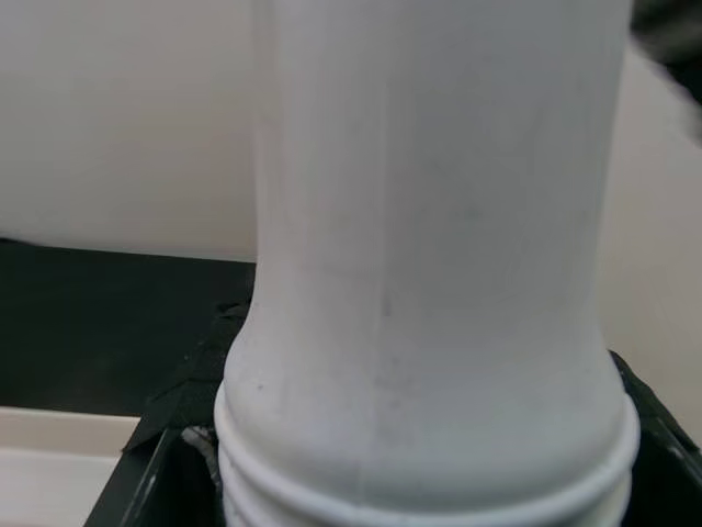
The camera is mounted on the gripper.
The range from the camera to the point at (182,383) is 67 millimeters.
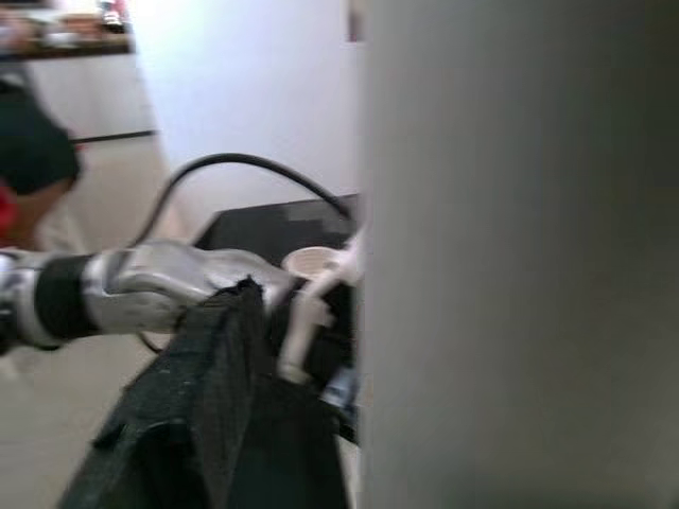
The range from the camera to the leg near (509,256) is 54 millimeters.
